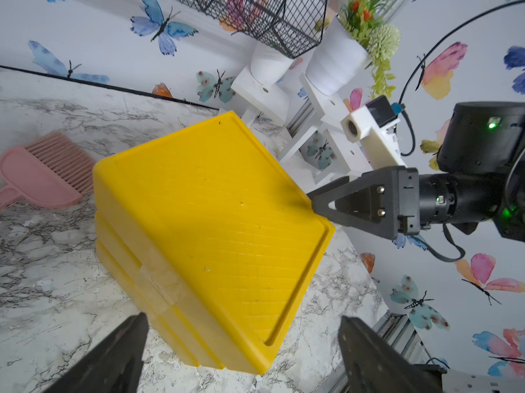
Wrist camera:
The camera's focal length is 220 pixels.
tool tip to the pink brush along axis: 27 cm
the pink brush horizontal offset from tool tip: left by 31 cm
